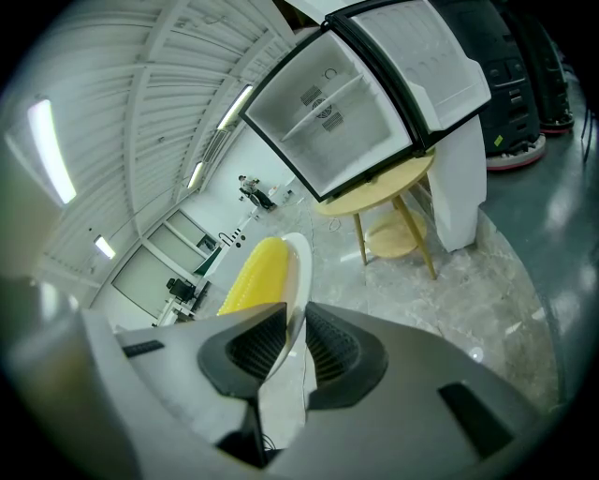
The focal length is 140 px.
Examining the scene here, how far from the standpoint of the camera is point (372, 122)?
1.498 feet

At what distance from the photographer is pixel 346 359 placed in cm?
6.1

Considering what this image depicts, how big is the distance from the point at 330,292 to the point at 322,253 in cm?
51.0

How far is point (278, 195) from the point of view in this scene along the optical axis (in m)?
4.180

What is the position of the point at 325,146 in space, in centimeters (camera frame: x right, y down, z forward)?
(12.7, -42.7, 59.0)

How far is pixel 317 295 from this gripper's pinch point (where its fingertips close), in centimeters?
120.6

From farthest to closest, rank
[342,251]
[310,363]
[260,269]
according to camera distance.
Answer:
[342,251] → [310,363] → [260,269]

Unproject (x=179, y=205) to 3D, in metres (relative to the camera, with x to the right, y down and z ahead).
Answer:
(-4.315, -1.169, 4.186)

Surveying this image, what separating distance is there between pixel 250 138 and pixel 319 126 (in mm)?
4161

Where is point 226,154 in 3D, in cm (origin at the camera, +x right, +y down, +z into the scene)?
(-235.7, -277.3, 400.1)

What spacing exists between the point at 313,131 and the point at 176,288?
4.964m

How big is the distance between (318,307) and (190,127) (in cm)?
386.7

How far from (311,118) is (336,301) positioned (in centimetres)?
116.2

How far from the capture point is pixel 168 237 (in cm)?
375.6

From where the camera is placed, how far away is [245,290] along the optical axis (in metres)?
0.117

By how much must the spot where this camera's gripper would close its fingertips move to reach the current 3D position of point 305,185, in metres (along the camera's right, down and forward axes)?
(0.036, -0.262, 0.432)

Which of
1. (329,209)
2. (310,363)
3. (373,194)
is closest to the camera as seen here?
(373,194)

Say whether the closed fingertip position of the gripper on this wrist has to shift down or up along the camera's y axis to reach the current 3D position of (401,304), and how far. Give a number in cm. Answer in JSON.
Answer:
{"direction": "down", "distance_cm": 35.0}

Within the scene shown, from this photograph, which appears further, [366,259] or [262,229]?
[262,229]

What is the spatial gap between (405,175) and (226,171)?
543.4 cm

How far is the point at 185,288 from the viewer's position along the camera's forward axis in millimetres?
3467

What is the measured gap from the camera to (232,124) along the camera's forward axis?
125.53 inches

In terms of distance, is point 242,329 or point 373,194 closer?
point 242,329

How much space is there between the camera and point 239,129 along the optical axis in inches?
130.18

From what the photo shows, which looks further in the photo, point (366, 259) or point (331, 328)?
point (366, 259)

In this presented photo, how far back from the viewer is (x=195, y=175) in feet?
11.795

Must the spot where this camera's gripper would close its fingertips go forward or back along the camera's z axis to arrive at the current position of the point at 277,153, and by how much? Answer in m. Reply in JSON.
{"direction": "forward", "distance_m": 0.363}
